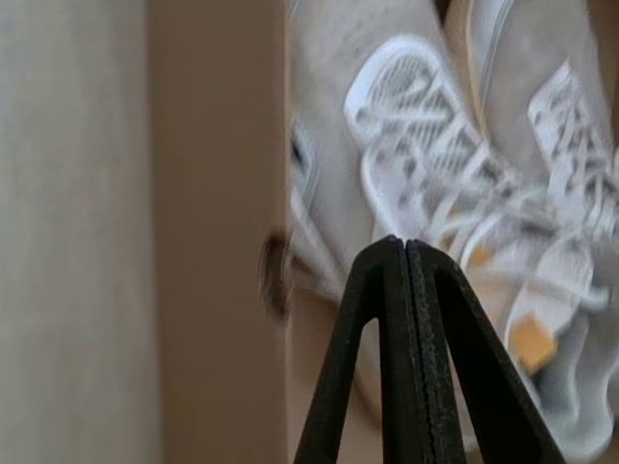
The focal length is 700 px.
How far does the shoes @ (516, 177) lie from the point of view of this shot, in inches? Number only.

12.3

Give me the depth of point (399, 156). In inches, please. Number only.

11.4

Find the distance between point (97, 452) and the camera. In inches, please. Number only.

12.3

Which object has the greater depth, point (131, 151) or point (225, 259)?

point (131, 151)

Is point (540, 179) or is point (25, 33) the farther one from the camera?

point (540, 179)

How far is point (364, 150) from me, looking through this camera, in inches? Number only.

11.3

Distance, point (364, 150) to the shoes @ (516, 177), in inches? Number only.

3.0

